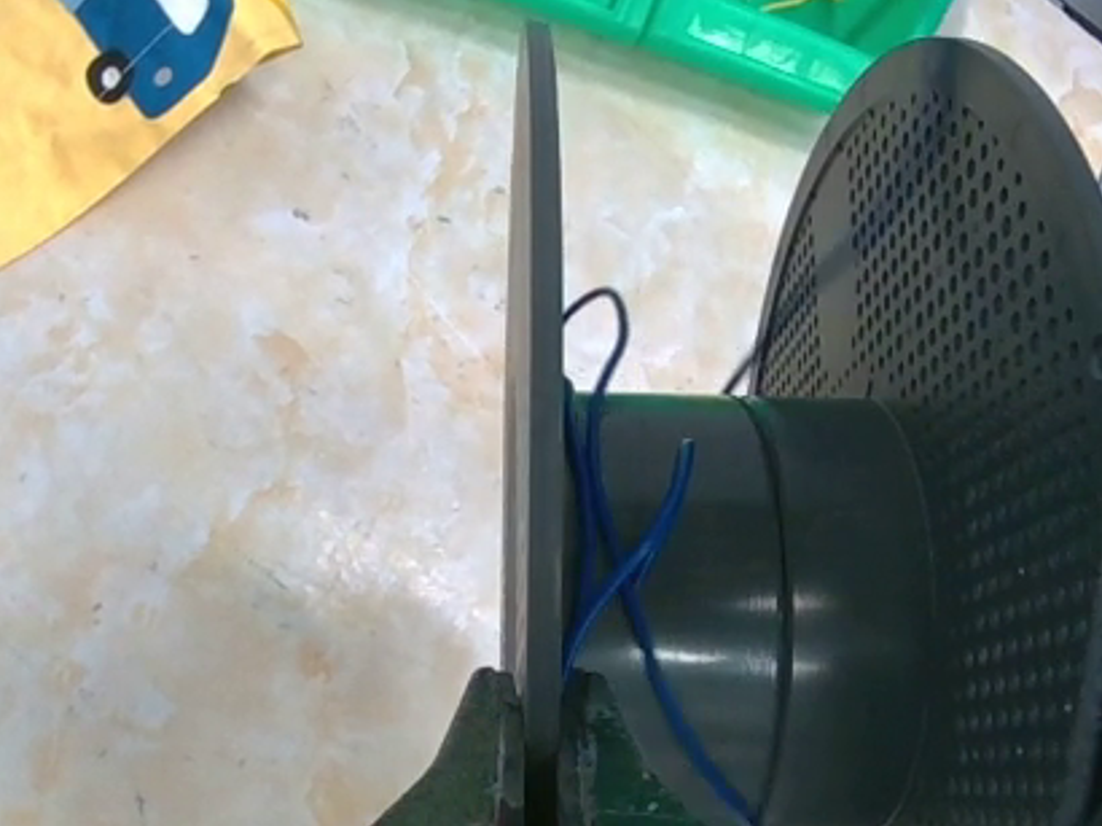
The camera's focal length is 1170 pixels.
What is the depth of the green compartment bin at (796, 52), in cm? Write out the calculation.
True size ≈ 12.7 cm
Opposite edges: (657, 8), (947, 8)
Apparent size = 947 - 657 = 290 px
Distance from the camera = focal length * true size / apparent size = 1170 * 12.7 / 290 = 51.2 cm
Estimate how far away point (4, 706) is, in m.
0.361
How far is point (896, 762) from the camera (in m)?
0.179
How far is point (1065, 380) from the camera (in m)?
0.142
